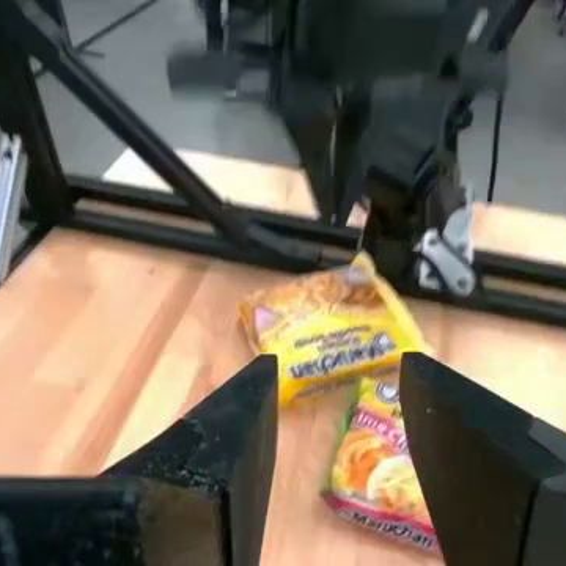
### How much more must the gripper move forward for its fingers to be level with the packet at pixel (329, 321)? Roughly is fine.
29 centimetres or so.

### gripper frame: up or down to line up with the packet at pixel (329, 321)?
The gripper should go down.

